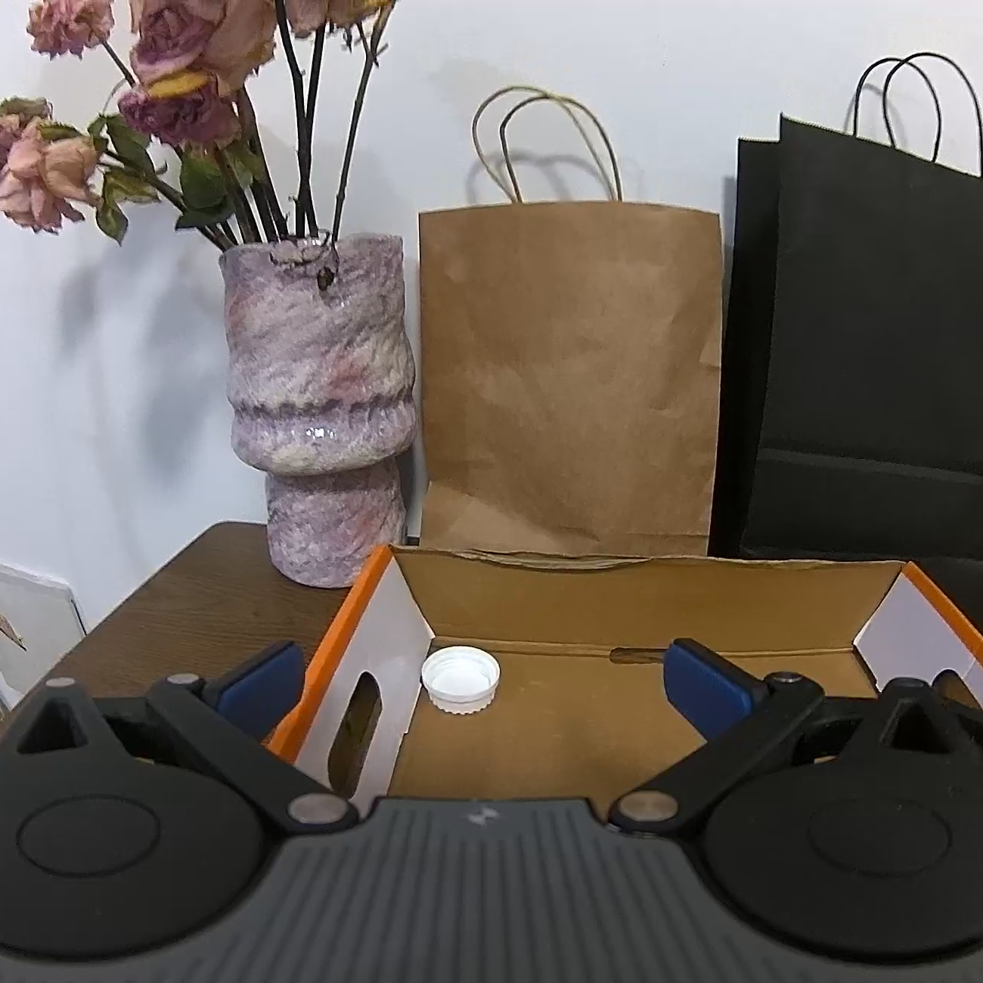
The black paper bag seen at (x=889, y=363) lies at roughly 27 centimetres from the camera.
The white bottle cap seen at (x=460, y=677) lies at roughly 30 centimetres from the camera.
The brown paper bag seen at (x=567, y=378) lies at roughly 36 centimetres from the camera.
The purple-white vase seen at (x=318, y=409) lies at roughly 33 centimetres from the camera.
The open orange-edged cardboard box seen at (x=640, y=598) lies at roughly 32 centimetres from the camera.
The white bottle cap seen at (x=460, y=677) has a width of 4 centimetres.
